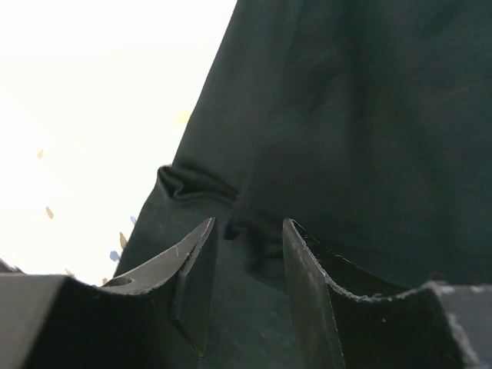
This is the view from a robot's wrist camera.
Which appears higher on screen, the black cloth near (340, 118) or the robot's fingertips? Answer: The black cloth near (340, 118).
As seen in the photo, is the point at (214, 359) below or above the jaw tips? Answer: Below.
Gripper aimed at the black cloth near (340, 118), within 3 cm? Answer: no
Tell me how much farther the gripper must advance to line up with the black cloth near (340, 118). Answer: Approximately 0.045 m.
